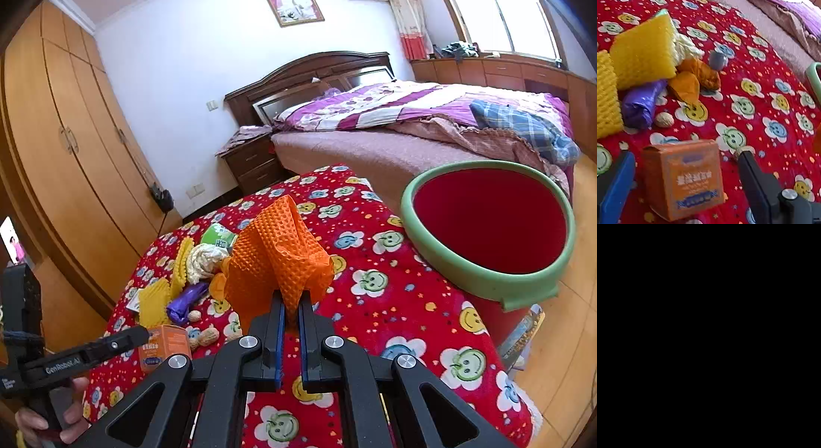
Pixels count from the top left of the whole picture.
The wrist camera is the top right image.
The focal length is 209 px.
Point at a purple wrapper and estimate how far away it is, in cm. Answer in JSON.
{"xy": [641, 103], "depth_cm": 17.7}
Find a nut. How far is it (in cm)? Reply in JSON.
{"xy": [665, 120], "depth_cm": 20.0}
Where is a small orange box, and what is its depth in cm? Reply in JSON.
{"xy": [683, 178], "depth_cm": 12.4}
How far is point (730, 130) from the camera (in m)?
0.230
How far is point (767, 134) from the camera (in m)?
0.243
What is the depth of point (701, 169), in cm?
13.2
